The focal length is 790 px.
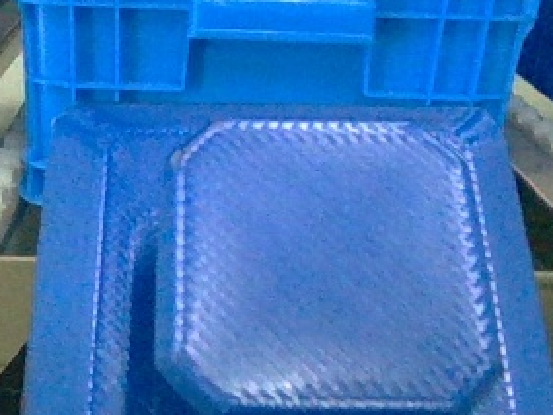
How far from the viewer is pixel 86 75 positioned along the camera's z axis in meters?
0.456

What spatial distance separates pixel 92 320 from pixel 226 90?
1.370 ft

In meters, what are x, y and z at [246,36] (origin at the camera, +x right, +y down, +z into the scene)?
(-0.017, -0.096, 0.437)

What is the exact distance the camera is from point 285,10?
435 millimetres

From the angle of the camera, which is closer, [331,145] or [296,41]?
[331,145]

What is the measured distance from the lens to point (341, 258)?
62 mm

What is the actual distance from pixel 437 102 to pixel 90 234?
1.462 feet

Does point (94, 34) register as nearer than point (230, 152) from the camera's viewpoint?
No

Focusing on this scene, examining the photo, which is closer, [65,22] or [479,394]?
[479,394]

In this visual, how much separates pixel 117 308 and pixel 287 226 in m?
0.015

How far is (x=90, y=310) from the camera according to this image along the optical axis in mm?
62

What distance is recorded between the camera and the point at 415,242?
0.065 m

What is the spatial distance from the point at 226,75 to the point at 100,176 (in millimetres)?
410

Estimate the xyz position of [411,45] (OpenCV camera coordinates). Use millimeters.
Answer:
(78, -96, 470)

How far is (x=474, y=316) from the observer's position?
2.48 inches

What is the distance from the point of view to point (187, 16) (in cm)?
44.3

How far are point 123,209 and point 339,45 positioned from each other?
1.360 feet

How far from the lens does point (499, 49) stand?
48.3cm

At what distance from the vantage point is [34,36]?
1.468 ft

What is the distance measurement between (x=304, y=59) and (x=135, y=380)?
1.370 ft

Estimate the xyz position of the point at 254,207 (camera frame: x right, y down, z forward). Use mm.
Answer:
(-2, 0, 62)
